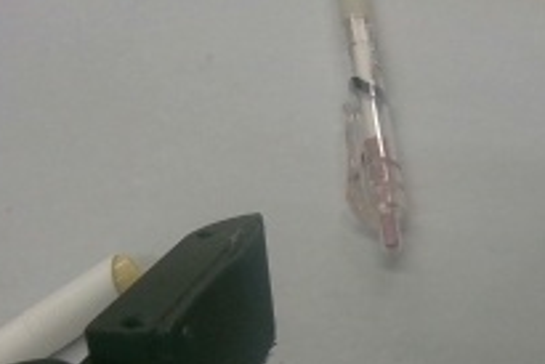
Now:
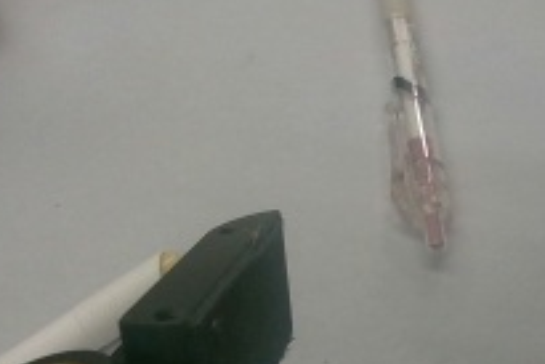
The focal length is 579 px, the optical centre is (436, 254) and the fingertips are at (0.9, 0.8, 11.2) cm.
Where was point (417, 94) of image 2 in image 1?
[375, 95]
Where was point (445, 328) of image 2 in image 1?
[401, 327]
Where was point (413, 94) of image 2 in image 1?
[370, 94]
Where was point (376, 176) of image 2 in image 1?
[332, 176]
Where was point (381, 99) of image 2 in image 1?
[338, 99]
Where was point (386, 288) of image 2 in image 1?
[341, 288]
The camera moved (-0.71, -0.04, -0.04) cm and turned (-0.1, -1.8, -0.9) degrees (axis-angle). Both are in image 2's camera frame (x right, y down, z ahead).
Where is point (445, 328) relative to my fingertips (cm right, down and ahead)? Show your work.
Same point in image 1: (401, 327)
Lens distortion: small
With the camera's turn undone = (401, 327) rotated by (0.1, 1.8, 0.9) degrees = (418, 325)
Shift in x = 418 - 445 = -27 px
Pixels from centre = 418 - 436 = -18 px
Depth = (focal length × move right - pixels from centre × move ahead) / shift = (579 × (-0.71) - (-18) × (-0.04)) / (-27) = (-411.09 - 0.72) / (-27) = -411.81 / (-27) = 15.3 cm
Right of the camera = (x - centre x) × depth / focal length = (445 - 436) × 15.3 / 579 = 0.2 cm
Down from the camera = (y - centre y) × depth / focal length = (328 - 254) × 15.3 / 579 = 2.0 cm
Offset = (right, down, depth) - fingertips = (0.2, 2.0, 15.3) - (0.9, 0.8, 11.2) = (-0.7, 1.2, 4.1) cm
Between the fingers? no
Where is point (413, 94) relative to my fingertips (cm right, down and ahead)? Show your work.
Same point in image 1: (370, 94)
Lens distortion: small
With the camera's turn undone = (370, 94) rotated by (0.1, 1.8, 0.9) degrees = (391, 93)
Shift in x = 391 - 413 = -22 px
Pixels from centre = 391 - 436 = -45 px
Depth = (focal length × move right - pixels from centre × move ahead) / shift = (579 × (-0.71) - (-45) × (-0.04)) / (-22) = (-411.09 - 1.8) / (-22) = -412.89 / (-22) = 18.8 cm
Right of the camera = (x - centre x) × depth / focal length = (413 - 436) × 18.8 / 579 = -0.7 cm
Down from the camera = (y - centre y) × depth / focal length = (94 - 254) × 18.8 / 579 = -5.2 cm
Offset = (right, down, depth) - fingertips = (-0.7, -5.2, 18.8) - (0.9, 0.8, 11.2) = (-1.6, -6.0, 7.6) cm
Between the fingers? no
